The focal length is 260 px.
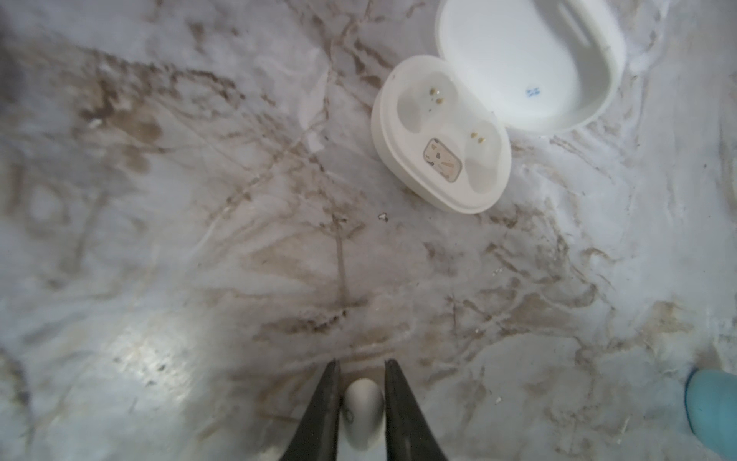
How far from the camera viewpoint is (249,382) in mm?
88

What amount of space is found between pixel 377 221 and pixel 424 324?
4.7cm

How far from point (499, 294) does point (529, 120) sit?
2.87 inches

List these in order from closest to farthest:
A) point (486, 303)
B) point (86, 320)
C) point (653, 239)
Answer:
point (86, 320), point (486, 303), point (653, 239)

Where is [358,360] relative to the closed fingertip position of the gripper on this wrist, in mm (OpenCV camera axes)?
(-2, -3, 6)

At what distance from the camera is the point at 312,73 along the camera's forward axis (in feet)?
0.302

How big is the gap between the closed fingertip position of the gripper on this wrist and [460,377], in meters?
0.051

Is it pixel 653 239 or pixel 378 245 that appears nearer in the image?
pixel 378 245

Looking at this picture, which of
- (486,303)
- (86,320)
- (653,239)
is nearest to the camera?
(86,320)

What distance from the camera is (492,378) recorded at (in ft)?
0.406

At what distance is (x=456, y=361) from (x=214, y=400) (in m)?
0.097

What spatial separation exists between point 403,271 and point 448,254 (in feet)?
0.075

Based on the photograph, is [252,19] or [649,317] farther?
[649,317]

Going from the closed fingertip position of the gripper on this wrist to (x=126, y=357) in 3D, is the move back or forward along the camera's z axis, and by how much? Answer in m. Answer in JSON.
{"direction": "back", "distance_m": 0.019}

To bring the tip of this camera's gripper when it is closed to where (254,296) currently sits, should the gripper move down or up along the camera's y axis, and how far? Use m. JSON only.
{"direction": "up", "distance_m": 0.029}

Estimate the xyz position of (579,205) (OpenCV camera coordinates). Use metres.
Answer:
(0.119, -0.012, 0.141)

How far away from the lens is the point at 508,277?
12.5 cm

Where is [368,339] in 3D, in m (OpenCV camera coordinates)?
(0.002, 0.041, 0.102)

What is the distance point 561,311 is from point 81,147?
0.679ft

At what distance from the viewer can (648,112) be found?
0.519 ft

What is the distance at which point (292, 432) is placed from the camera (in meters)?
0.093

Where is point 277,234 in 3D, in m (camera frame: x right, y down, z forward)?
(-0.030, 0.002, 0.090)

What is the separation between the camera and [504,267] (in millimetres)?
124

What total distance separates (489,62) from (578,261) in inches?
4.47

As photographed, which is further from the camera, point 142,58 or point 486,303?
point 486,303

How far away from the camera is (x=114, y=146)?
74 mm

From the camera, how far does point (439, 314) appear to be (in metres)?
0.113
